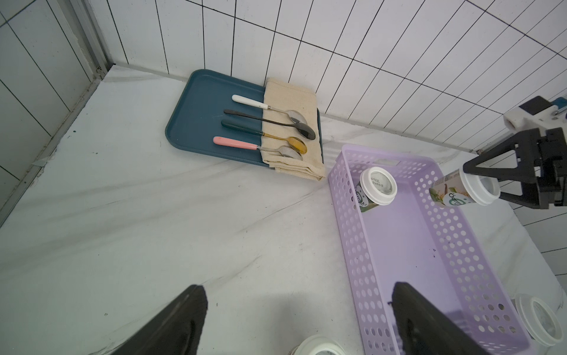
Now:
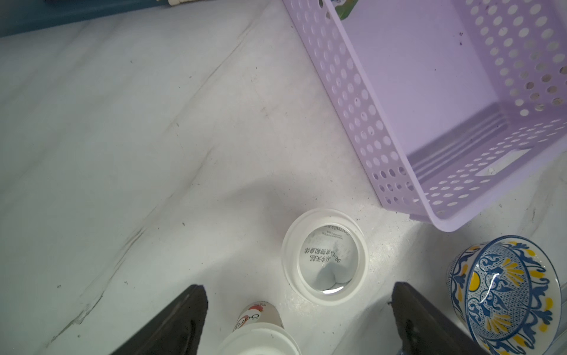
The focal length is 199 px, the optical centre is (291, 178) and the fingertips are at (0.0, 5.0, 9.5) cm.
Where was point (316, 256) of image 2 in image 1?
out of view
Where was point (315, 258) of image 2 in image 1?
out of view
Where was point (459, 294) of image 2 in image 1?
out of view
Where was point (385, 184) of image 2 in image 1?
[373, 341]
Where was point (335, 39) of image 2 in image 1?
[355, 218]
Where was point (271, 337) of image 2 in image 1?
out of view
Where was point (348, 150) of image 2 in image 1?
[349, 300]
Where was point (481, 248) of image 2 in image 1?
out of view
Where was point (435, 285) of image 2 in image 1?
out of view
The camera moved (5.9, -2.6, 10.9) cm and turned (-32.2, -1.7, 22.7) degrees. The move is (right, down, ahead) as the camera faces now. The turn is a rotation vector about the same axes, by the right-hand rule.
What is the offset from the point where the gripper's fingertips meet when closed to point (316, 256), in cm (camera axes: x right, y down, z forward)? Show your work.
Match in image 1: out of view, so can't triangulate
Depth by eye: about 15.5 cm
Right of the camera: about 1.9 cm
Down from the camera: about 5.7 cm
From the fingertips = (right, down, depth) - fingertips = (1.9, 5.7, 15.5) - (0.0, 5.0, 9.5) = (1.9, 0.7, 6.0) cm
Between the fingers? no
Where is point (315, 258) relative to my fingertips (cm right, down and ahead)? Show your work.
Match in image 1: out of view, so can't triangulate
Depth by eye: about 15.5 cm
Right of the camera: about 1.8 cm
Down from the camera: about 5.9 cm
From the fingertips = (right, down, depth) - fingertips = (1.8, 5.9, 15.5) - (0.0, 5.0, 9.5) = (1.8, 0.9, 6.0) cm
Between the fingers? no
